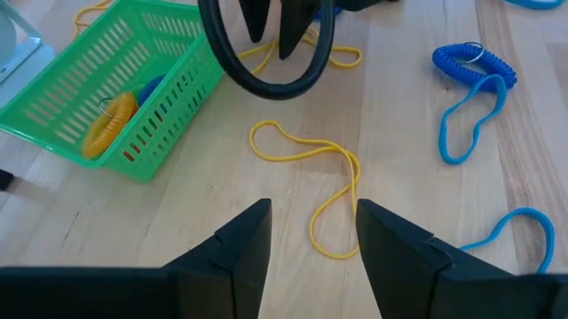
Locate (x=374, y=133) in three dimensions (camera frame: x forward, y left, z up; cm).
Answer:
(21.8, -6.6, 2.2)

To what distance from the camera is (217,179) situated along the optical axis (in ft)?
0.719

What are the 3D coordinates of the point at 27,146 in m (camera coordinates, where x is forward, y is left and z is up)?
(0.268, 0.244, 0.015)

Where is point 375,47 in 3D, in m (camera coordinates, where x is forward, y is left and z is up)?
(0.261, -0.082, 0.105)

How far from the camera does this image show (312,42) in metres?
0.275

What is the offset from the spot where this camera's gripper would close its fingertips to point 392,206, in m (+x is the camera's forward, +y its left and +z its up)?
(0.079, -0.060, -0.010)

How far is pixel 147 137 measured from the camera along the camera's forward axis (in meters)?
0.203

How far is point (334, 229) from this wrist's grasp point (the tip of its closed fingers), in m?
0.084

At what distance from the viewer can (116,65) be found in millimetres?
267

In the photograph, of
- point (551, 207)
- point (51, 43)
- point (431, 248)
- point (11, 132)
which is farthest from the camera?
point (51, 43)

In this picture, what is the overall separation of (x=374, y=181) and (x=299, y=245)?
68 millimetres

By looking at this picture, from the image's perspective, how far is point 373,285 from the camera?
9.0 cm

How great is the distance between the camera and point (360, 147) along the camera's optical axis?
0.214 m

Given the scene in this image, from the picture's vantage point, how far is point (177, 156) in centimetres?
23.5

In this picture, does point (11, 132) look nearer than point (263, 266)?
No

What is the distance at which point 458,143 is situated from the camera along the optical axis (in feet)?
0.666

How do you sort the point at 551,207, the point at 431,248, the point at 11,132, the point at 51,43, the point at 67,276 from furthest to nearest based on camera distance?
the point at 51,43, the point at 11,132, the point at 551,207, the point at 431,248, the point at 67,276

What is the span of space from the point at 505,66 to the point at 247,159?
20.9 cm

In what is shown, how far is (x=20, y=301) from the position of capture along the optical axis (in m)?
0.036

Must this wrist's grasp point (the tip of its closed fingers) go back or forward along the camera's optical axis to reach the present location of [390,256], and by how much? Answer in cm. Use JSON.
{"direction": "back", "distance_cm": 3.2}

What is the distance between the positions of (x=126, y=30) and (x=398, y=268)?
0.304 metres

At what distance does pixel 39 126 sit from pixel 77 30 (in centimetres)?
19.3

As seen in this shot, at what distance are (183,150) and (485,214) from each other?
0.222m

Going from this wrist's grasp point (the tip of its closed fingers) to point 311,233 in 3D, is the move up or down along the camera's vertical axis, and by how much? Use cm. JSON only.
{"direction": "down", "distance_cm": 2.7}

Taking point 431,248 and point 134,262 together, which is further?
point 134,262

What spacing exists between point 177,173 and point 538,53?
1.006 feet

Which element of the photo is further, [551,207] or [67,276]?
[551,207]
